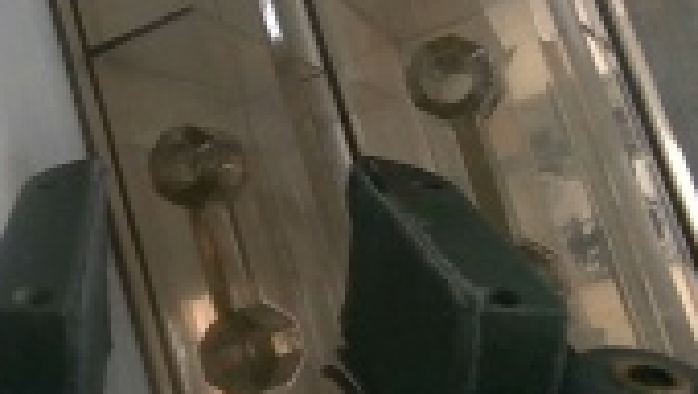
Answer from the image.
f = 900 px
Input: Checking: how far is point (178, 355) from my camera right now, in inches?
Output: Its depth is about 4.3 in.
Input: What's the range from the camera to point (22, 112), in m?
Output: Roughly 0.115 m.
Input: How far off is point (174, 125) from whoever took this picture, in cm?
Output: Maybe 11.4 cm.
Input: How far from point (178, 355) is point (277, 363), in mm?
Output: About 13 mm, straight-line.
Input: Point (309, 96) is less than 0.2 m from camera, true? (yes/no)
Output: yes
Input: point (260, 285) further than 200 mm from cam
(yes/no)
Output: no
